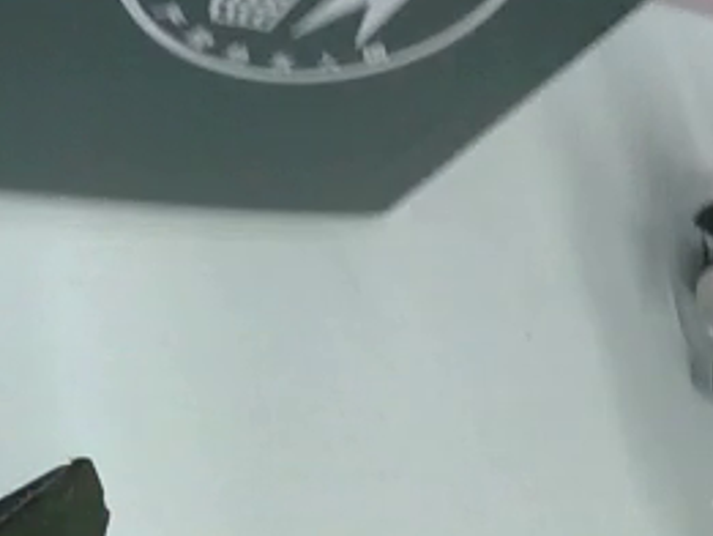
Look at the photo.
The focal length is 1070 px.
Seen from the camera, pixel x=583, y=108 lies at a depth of 663 millimeters.
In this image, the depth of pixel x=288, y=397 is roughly 480 millimeters.
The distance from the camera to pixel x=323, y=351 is 501 millimeters.
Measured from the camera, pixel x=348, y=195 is 511 millimeters away.
